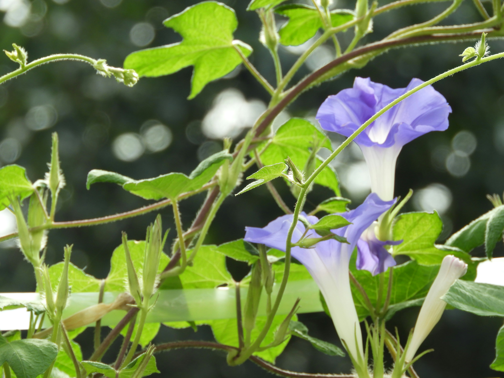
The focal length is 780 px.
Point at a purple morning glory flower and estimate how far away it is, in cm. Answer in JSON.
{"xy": [331, 261], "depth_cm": 28.3}
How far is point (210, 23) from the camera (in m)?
0.357
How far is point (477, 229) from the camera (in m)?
0.305
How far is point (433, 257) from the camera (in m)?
0.323
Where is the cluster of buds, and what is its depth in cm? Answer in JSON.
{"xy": [147, 265], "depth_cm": 25.8}
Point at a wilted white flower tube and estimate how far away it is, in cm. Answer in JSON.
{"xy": [435, 302], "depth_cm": 27.3}
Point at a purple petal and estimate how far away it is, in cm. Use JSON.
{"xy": [390, 122], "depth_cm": 30.2}
